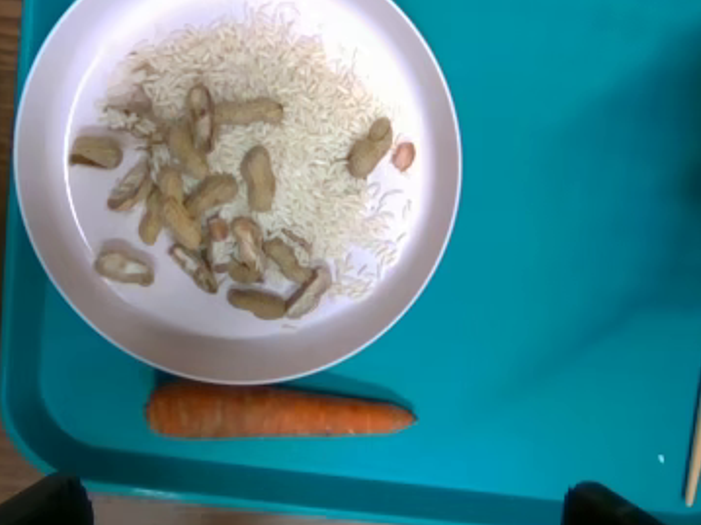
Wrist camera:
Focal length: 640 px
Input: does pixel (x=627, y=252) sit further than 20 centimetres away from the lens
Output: yep
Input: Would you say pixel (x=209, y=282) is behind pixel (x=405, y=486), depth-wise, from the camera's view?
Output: nope
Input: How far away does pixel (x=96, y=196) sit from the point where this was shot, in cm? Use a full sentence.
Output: The distance from the camera to pixel (x=96, y=196) is 27.3 centimetres.
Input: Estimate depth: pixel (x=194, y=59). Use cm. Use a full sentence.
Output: The estimated depth of pixel (x=194, y=59) from the camera is 26.4 centimetres.
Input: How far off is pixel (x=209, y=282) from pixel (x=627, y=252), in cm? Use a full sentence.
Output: distance from pixel (x=627, y=252) to pixel (x=209, y=282) is roughly 20.5 centimetres
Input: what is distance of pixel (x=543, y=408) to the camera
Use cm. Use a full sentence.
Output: Along the camera's viewing axis, pixel (x=543, y=408) is 33.4 centimetres out.
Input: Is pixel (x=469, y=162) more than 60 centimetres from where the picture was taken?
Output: nope
